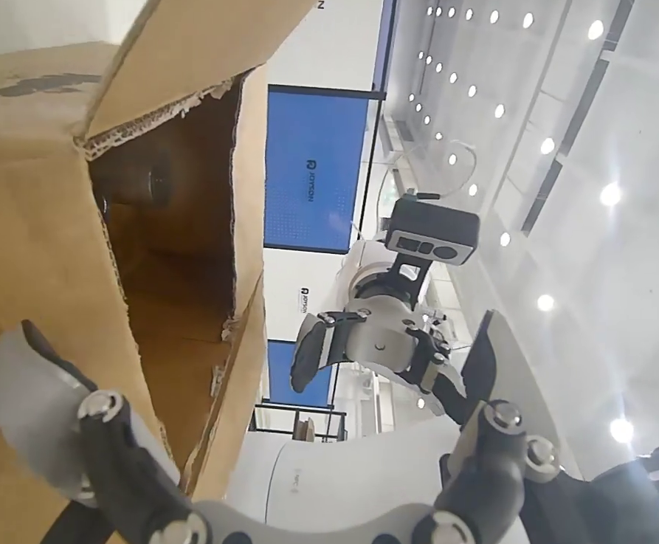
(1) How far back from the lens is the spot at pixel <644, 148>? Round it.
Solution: Approx. 4.6m.
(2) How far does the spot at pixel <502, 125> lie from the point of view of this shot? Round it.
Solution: Approx. 6.9m.
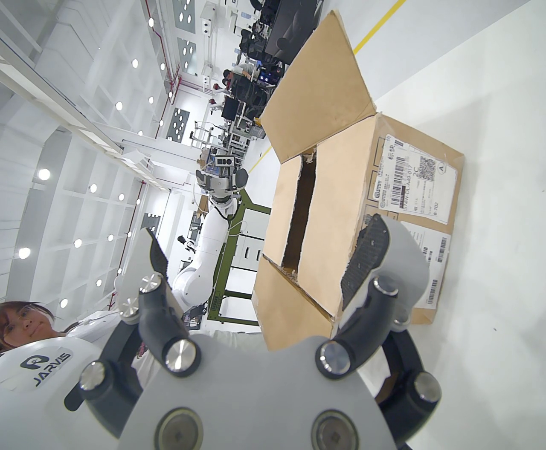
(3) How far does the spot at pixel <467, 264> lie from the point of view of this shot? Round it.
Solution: Approx. 0.2m.
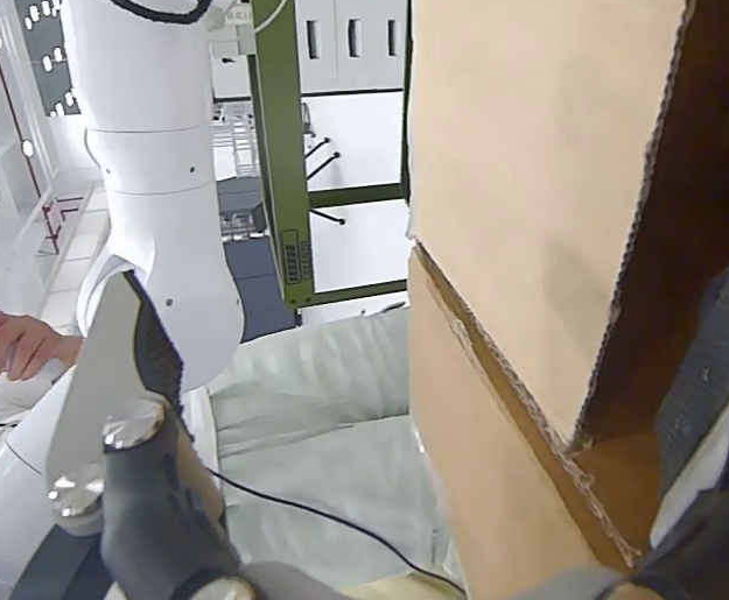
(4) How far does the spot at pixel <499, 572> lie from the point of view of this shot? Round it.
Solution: Approx. 0.2m.
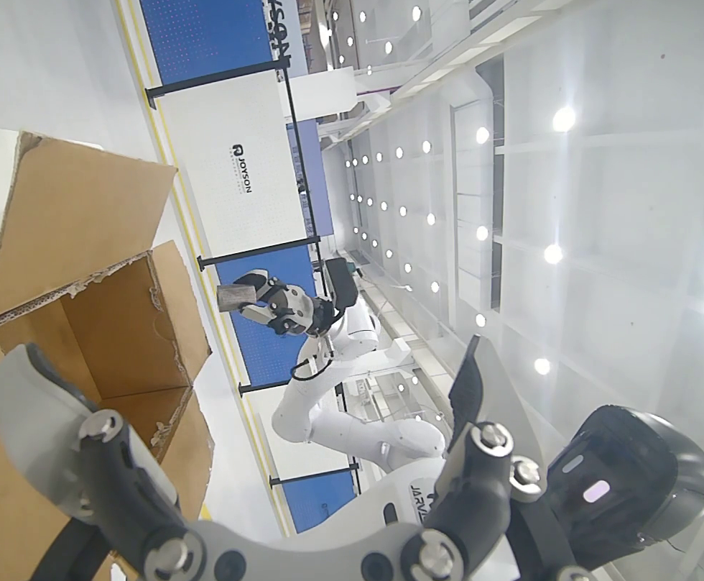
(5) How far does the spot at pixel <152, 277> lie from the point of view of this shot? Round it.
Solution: Approx. 0.5m.
